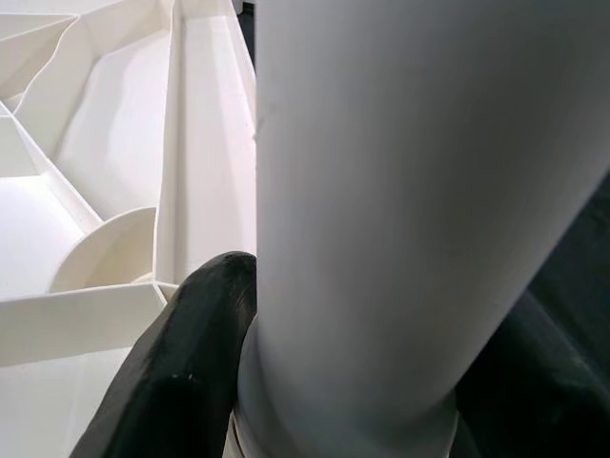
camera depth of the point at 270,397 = 6.4 cm
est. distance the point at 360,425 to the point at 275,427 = 1.5 cm
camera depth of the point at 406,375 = 5.5 cm
